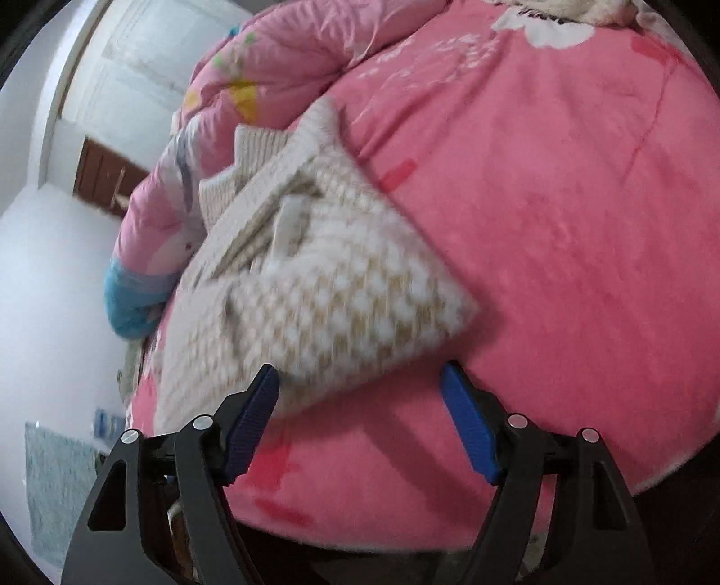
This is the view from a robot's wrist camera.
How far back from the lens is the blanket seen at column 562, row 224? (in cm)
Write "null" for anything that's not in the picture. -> 9.0 centimetres.
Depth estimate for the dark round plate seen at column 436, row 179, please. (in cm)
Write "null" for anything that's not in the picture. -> null
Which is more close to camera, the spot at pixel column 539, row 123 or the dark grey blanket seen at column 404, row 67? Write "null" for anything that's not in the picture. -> null
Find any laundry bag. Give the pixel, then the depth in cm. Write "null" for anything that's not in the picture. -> null
